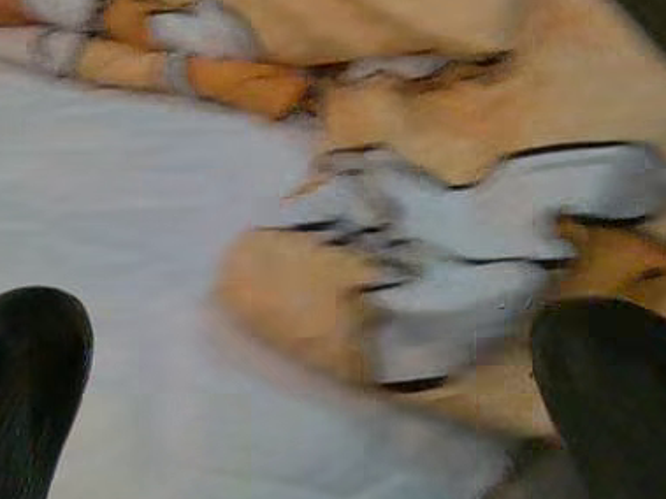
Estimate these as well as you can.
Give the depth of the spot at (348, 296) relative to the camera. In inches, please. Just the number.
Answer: 13.8
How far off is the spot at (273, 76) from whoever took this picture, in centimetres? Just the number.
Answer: 58.4
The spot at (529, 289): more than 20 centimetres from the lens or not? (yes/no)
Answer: Yes
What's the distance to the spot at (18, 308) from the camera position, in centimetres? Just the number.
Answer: 8.6
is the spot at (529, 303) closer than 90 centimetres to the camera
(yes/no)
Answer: Yes
